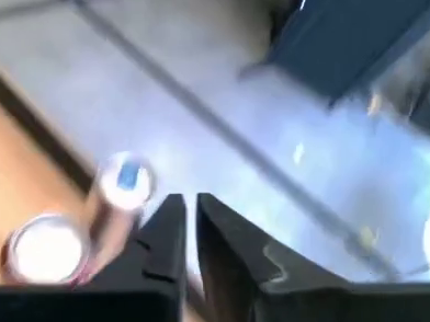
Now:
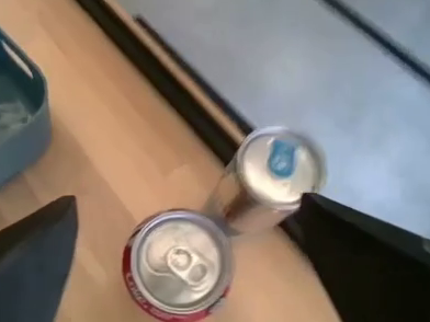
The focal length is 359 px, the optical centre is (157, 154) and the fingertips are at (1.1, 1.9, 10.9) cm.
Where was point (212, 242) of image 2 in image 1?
[76, 237]
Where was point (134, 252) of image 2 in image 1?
[12, 244]
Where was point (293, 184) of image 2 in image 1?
[136, 194]
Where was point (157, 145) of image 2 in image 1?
[32, 186]
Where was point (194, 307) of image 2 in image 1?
[62, 283]
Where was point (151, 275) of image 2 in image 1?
[27, 261]
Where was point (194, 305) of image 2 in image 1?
[62, 281]
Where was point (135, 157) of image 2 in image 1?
[11, 196]
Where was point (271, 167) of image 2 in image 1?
[121, 181]
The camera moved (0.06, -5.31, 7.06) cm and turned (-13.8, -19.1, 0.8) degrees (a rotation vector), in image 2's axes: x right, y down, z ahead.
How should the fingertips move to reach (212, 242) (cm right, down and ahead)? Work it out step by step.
Match in image 1: (76, 237)
Lens distortion: small
Corrected for the turn = (76, 237) rotated by (13.8, 19.1, -0.8) degrees = (199, 148)
Parallax in y = 148 − 242 = -94 px
Pixels from centre = 148 − 154 = -6 px
Depth = (focal length × move down − pixels from centre × move ahead) ÷ parallax = (359 × (-5.31) − (-6) × 7.06) ÷ (-94) = (-1906.29 − (-42.36)) ÷ (-94) = -1863.93 ÷ (-94) = 19.8 cm
Right of the camera = (x − centre x) × depth ÷ focal length = (212 − 157) × 19.8 ÷ 359 = 3.0 cm
Down from the camera = (y − centre y) × depth ÷ focal length = (242 − 154) × 19.8 ÷ 359 = 4.9 cm
Offset = (right, down, depth) − fingertips = (3.0, 4.9, 19.8) − (1.1, 1.9, 10.9) = (1.9, 3.0, 8.9) cm
Between the fingers? no
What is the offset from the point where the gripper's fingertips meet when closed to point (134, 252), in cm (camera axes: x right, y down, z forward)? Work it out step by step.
Match in image 1: (12, 244)
Lens distortion: small
Corrected for the turn = (12, 244) rotated by (13.8, 19.1, -0.8) degrees = (142, 153)
Parallax in y = 153 − 252 = -99 px
Pixels from centre = 153 − 154 = -1 px
Depth = (focal length × move down − pixels from centre × move ahead) ÷ parallax = (359 × (-5.31) − (-1) × 7.06) ÷ (-99) = (-1906.29 − (-7.06)) ÷ (-99) = -1899.23 ÷ (-99) = 19.2 cm
Right of the camera = (x − centre x) × depth ÷ focal length = (134 − 157) × 19.2 ÷ 359 = -1.2 cm
Down from the camera = (y − centre y) × depth ÷ focal length = (252 − 154) × 19.2 ÷ 359 = 5.2 cm
Offset = (right, down, depth) − fingertips = (-1.2, 5.2, 19.2) − (1.1, 1.9, 10.9) = (-2.3, 3.3, 8.3) cm
Between the fingers? no
